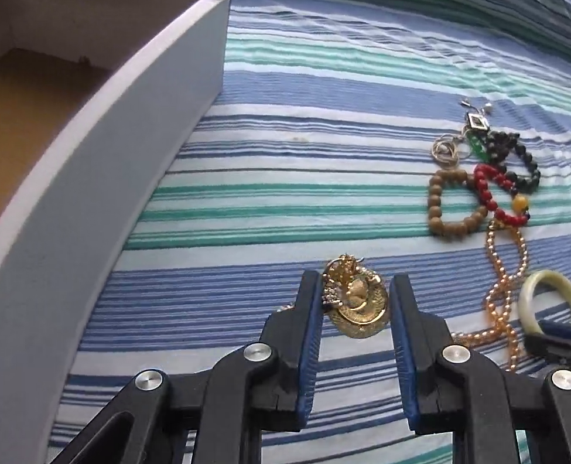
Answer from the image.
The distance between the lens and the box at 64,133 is 14.2 cm.
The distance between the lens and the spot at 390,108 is 33.5 cm.
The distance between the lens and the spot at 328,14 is 41.5 cm.
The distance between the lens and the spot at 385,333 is 22.0 cm.
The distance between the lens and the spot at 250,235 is 24.4 cm.
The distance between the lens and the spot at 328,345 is 21.3 cm.
